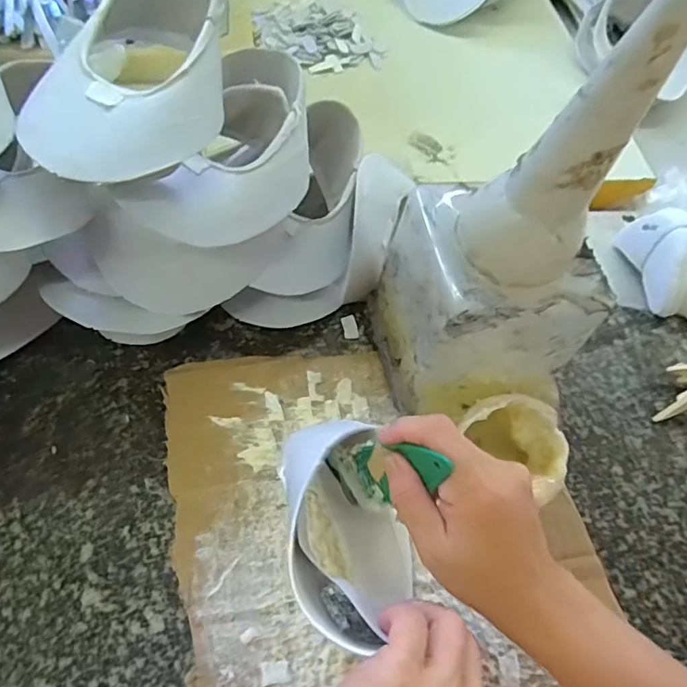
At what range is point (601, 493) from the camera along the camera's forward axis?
410 millimetres

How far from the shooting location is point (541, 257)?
33.1cm

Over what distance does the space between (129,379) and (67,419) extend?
56 millimetres

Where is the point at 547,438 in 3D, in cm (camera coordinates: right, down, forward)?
(13.1, 6.5, 37.7)

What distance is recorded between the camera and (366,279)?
1.438 feet

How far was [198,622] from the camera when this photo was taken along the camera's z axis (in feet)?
1.01

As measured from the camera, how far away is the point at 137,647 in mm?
297

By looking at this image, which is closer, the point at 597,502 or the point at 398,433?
the point at 398,433

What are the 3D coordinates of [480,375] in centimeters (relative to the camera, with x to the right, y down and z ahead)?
(8.7, 2.3, 37.4)

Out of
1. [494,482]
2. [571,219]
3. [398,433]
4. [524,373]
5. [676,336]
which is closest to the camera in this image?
[494,482]

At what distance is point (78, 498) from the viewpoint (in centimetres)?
34.3

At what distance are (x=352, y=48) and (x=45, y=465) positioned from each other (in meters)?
0.61

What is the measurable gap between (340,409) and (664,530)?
23.7cm

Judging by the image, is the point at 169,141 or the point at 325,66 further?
the point at 325,66

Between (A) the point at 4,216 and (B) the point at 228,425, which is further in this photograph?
(B) the point at 228,425

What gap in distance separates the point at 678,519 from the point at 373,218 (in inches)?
11.93

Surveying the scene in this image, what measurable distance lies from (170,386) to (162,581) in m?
0.14

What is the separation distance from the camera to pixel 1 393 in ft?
1.24

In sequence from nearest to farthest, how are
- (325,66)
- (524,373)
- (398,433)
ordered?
(398,433), (524,373), (325,66)

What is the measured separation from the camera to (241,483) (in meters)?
0.36

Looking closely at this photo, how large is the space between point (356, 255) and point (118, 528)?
258 mm

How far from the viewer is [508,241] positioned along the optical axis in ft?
1.07

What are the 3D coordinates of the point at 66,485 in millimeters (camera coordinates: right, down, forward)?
(-195, 100, 345)
